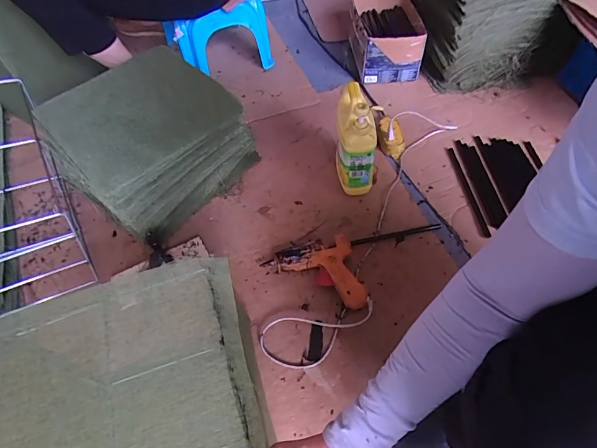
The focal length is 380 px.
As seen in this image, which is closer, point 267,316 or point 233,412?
point 233,412

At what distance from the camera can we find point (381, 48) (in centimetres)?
102.8

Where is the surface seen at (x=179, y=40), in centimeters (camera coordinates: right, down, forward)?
(-34.7, -53.5, 111.6)

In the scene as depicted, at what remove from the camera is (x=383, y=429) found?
38.5cm

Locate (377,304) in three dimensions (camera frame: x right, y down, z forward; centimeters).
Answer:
(15.2, 15.6, 74.0)

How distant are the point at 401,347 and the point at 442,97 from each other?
89.9 cm

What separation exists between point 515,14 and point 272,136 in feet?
2.23

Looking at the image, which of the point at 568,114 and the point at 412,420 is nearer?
the point at 412,420

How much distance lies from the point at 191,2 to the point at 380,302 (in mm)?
873

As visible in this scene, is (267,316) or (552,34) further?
(552,34)

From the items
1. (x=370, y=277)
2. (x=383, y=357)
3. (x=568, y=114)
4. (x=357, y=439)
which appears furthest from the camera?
(x=568, y=114)

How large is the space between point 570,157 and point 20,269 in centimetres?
98.9

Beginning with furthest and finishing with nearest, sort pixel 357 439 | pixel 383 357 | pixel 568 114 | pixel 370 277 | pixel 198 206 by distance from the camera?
1. pixel 568 114
2. pixel 198 206
3. pixel 370 277
4. pixel 383 357
5. pixel 357 439

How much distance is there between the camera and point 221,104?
0.81 metres

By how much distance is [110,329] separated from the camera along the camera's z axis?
0.46m

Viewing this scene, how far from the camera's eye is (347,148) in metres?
0.78

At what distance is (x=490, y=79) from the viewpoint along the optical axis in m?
1.07

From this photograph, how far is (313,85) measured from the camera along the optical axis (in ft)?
3.83

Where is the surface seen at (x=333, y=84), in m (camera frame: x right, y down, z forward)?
(0.106, -0.422, 1.159)

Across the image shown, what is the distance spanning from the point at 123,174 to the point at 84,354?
378 millimetres

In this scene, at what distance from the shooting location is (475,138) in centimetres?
97.8

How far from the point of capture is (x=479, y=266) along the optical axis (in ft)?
1.21

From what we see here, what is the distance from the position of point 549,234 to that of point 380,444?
0.842ft
